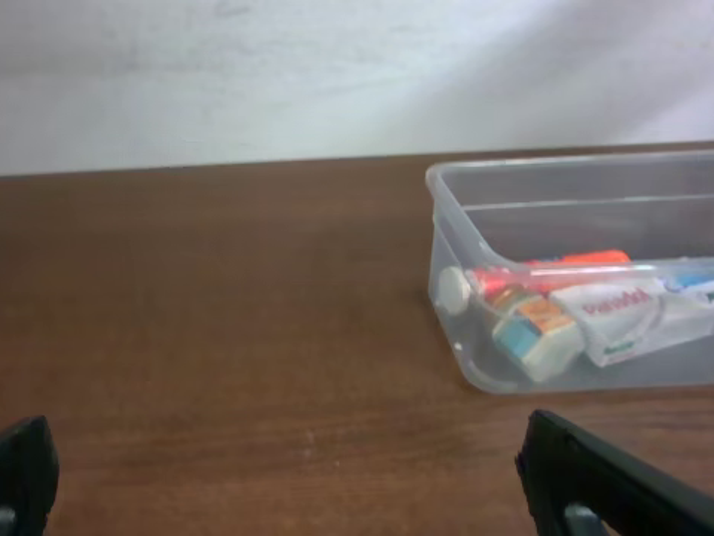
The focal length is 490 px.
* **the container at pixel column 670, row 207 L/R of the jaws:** right
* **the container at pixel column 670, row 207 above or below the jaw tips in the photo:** above
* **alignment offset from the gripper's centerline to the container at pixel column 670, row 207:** right: 28 cm; down: 4 cm
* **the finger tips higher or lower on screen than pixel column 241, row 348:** lower
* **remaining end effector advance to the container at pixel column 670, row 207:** 26 cm
